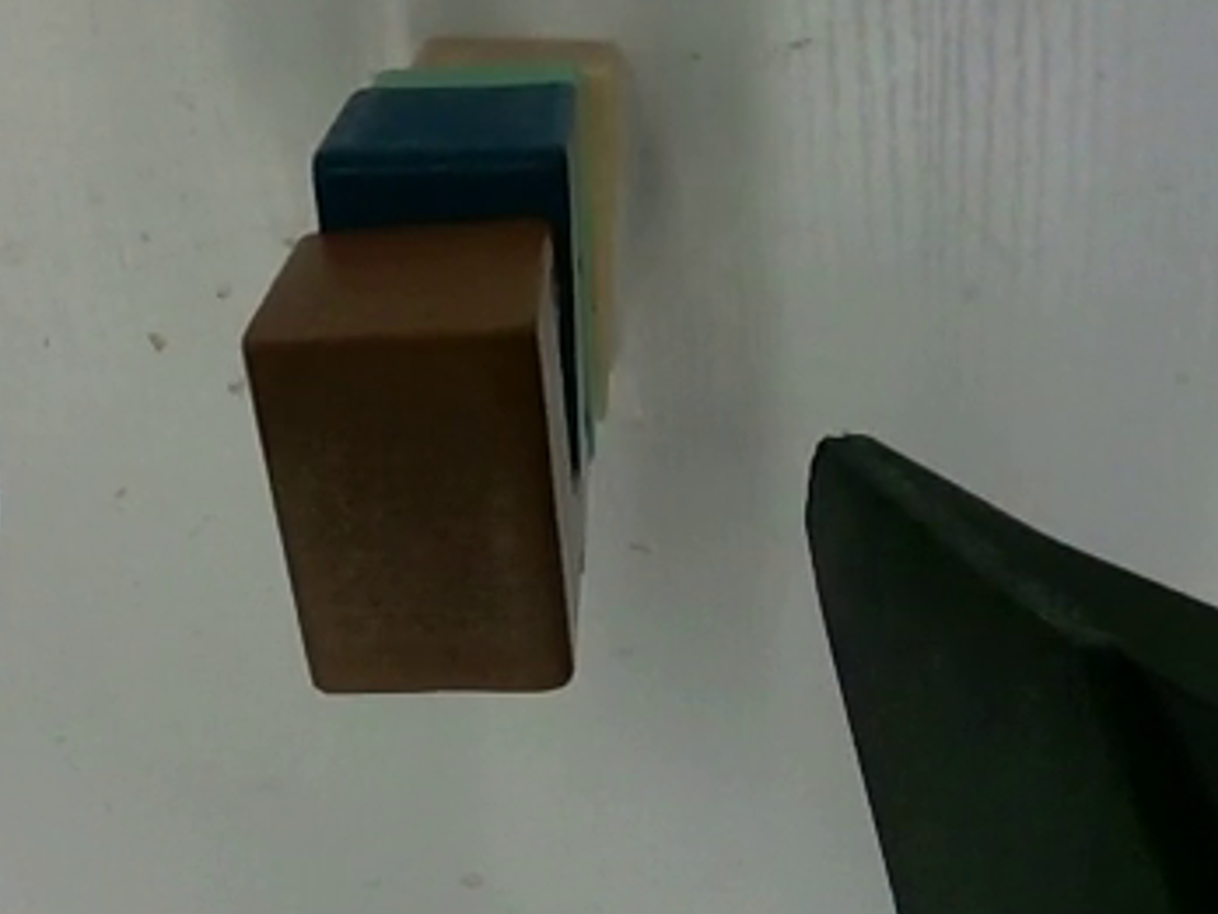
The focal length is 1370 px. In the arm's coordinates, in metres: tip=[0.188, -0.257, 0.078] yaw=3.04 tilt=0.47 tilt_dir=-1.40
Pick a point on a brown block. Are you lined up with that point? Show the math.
Brown block: pixel (404, 358)
Spot straight below the gripper: (384, 533)
Offset right in the image ≈ 0.004 m
Offset up in the image ≈ 0.023 m
Image right, in the arm's axes = (cos(yaw), sin(yaw)) = (cos(3.04), sin(3.04)) = (-0.995, 0.101)
Image up, in the arm's axes = (-sin(yaw), cos(yaw)) = (-0.101, -0.995)
Move = offset right * image right + offset up * image up = 0.004 * (-0.995, 0.101) + 0.023 * (-0.101, -0.995) = (-0.006, -0.022) m
New position = tip + move = (0.188, -0.257) + (-0.006, -0.022) = (0.182, -0.279) m
Distance to move = sqrt((-0.006)^2 + (-0.022)^2) = 0.023 m
Lined up (within 0.02 m)? 0.023 >= 0.02, so no
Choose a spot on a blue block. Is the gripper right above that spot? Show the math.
Blue block: pixel (411, 155)
Spot straight below the gripper: (384, 533)
Offset right in the image ≈ -0.001 m
Offset up in the image ≈ 0.035 m
Image right, in the arm's axes = (cos(yaw), sin(yaw)) = (cos(3.04), sin(3.04)) = (-0.995, 0.101)
Image up, in the arm's axes = (-sin(yaw), cos(yaw)) = (-0.101, -0.995)
Move = offset right * image right + offset up * image up = -0.001 * (-0.995, 0.101) + 0.035 * (-0.101, -0.995) = (-0.003, -0.035) m
New position = tip + move = (0.188, -0.257) + (-0.003, -0.035) = (0.185, -0.292) m
Distance to move = sqrt((-0.003)^2 + (-0.035)^2) = 0.035 m
Lined up (within 0.02 m)? 0.035 >= 0.02, so no
